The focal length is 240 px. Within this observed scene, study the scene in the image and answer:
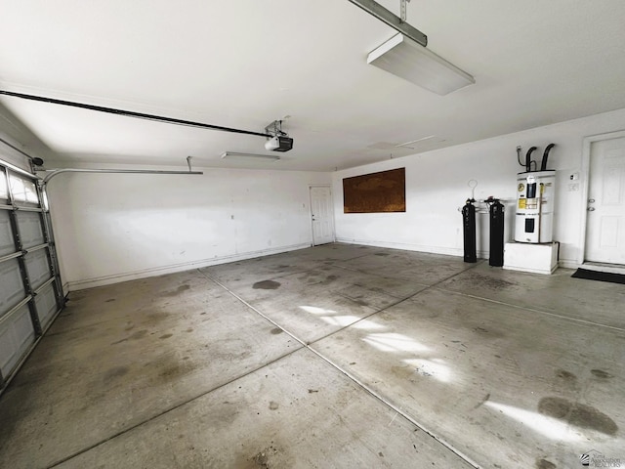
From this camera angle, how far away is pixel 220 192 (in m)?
6.70

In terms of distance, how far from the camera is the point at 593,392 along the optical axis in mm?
1703

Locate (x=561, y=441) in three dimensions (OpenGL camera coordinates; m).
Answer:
(1.42, -1.18, -1.38)

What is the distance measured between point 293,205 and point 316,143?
3.57 m

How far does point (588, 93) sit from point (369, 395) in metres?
4.35

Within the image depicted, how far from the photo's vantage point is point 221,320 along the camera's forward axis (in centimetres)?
324

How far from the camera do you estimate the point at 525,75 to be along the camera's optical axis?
8.04 feet

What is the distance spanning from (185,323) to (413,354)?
2.79 meters

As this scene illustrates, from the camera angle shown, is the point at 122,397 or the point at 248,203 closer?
the point at 122,397

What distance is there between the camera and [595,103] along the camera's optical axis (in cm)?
336

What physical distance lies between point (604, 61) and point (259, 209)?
22.2 ft

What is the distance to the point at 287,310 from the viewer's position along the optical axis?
11.3 feet

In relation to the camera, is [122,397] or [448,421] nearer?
[448,421]

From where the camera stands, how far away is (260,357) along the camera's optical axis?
2385 millimetres

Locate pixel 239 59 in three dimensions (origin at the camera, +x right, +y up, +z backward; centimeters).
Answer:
(-59, 142, -196)

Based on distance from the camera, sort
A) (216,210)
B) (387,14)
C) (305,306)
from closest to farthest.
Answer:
(387,14), (305,306), (216,210)

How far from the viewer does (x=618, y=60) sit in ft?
7.36

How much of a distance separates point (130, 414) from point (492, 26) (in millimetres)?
3848

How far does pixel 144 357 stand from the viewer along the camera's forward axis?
2516 millimetres

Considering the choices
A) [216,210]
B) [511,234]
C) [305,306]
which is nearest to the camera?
[305,306]

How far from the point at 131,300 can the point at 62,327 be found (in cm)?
97

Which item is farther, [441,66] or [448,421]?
[441,66]

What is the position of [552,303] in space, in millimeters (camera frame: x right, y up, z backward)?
(3033, -871, -3074)
